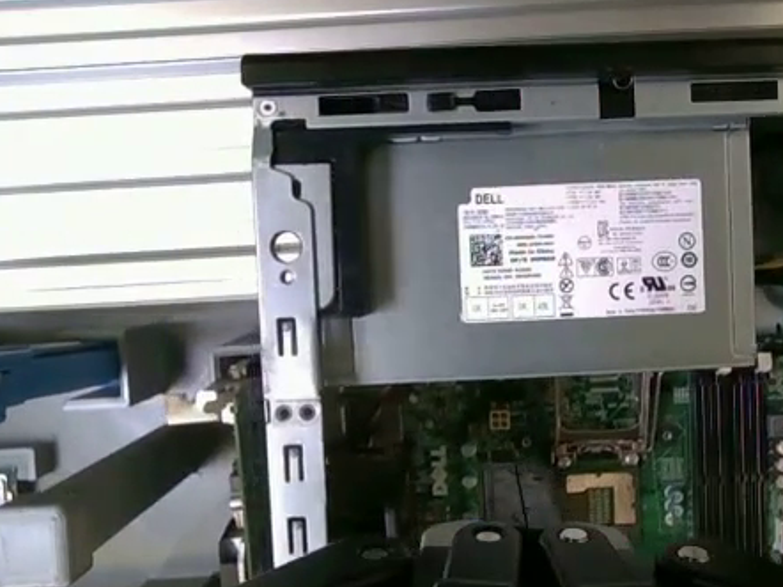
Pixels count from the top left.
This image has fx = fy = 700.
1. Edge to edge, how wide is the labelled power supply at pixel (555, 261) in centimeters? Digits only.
7.9
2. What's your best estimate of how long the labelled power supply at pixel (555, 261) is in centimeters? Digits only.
12.2
